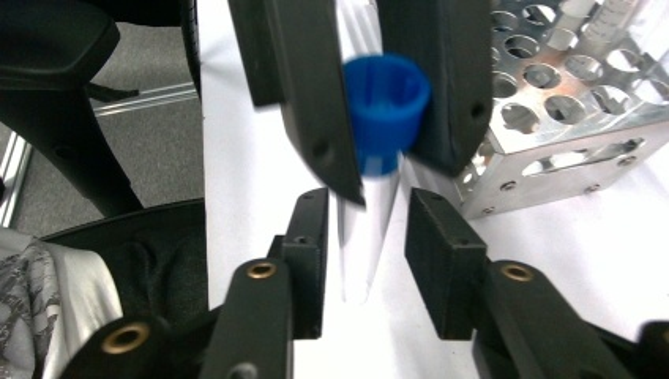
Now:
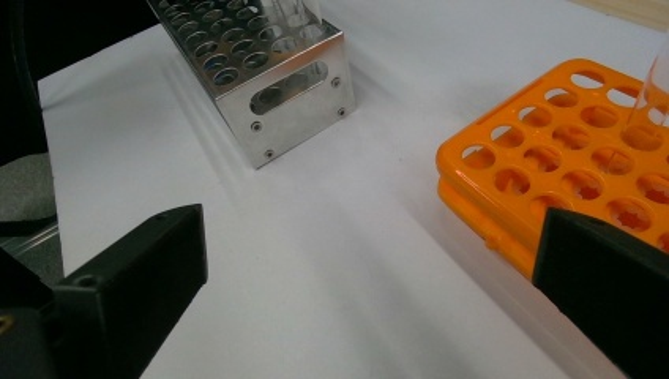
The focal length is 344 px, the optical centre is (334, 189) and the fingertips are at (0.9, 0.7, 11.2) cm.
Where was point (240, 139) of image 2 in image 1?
[481, 193]
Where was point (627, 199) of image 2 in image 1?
out of view
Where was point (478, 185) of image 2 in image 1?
out of view
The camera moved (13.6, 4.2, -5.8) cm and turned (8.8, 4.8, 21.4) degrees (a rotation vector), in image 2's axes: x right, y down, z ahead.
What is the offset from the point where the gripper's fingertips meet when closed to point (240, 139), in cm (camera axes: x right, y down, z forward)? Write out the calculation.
Match in image 1: (481, 193)
Lens distortion: small
Corrected for the turn = (481, 193) rotated by (-8.8, -4.8, -21.4) degrees = (450, 197)
Disparity in x = 450 - 240 = 210 px
Pixels from centre = 450 - 334 = 116 px
Depth = (focal length × move right - pixels from centre × move ahead) / disparity = (344 × 13.6 - 116 × (-5.8)) / 210 = (4678.4 - (-672.8)) / 210 = 5351.2 / 210 = 25.5 cm
Right of the camera = (x - centre x) × depth / focal length = (240 - 334) × 25.5 / 344 = -7.0 cm
Down from the camera = (y - centre y) × depth / focal length = (139 - 189) × 25.5 / 344 = -3.7 cm
From the fingertips = (right, down, depth) - fingertips = (-7.0, -3.7, 25.5) - (0.9, 0.7, 11.2) = (-7.9, -4.4, 14.3) cm
Between the fingers? no
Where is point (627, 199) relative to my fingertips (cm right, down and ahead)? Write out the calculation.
Match in image 1: out of view, so can't triangulate
Depth by eye ≈ 16.0 cm
Right of the camera ≈ 13.8 cm
Down from the camera ≈ 0.5 cm
From the fingertips = (right, down, depth) - fingertips = (13.8, 0.5, 16.0) - (0.9, 0.7, 11.2) = (12.9, -0.2, 4.8) cm
Between the fingers? no
